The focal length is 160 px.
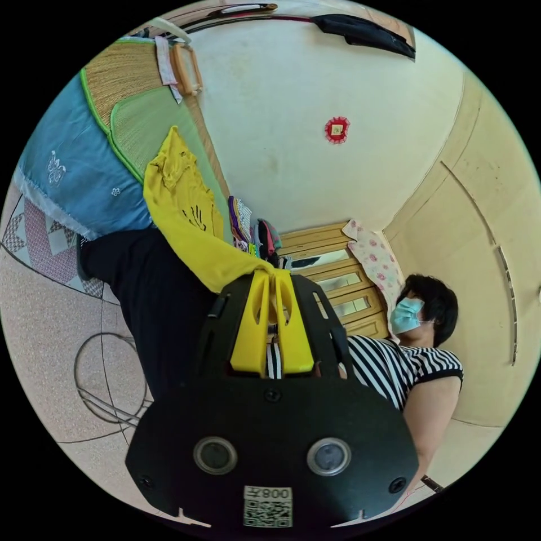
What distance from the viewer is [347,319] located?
1.938 metres

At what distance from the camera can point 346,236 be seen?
7.654ft

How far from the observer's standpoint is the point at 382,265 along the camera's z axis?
2.053 metres

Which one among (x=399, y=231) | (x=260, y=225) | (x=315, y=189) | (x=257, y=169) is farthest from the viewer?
(x=399, y=231)

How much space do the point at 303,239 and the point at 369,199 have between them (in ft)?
4.138

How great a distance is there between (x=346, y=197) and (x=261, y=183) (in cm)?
123.1

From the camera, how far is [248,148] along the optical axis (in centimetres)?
112.4

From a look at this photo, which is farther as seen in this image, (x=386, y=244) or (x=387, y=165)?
(x=386, y=244)

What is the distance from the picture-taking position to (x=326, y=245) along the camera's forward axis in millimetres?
2299

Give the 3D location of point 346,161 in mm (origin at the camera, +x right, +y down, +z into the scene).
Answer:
(818, -1239, 1359)

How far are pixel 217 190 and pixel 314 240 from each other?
167.5cm

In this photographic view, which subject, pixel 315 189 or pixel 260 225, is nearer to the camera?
pixel 315 189

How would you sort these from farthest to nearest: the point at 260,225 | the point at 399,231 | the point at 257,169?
1. the point at 399,231
2. the point at 260,225
3. the point at 257,169

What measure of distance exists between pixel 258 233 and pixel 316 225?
41.84 inches

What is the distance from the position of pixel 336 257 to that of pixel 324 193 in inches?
38.22

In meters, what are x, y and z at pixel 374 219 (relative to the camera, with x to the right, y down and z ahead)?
(1.973, -1.052, 2.558)

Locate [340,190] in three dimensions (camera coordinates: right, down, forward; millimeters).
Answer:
(895, -1095, 1793)

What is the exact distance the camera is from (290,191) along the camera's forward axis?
1718 millimetres

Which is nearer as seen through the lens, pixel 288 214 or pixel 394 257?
pixel 288 214

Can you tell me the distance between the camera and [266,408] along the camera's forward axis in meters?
0.043

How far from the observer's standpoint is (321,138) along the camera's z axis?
43.23 inches

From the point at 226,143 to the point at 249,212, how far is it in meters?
0.794

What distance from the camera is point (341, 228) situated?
2.397 meters
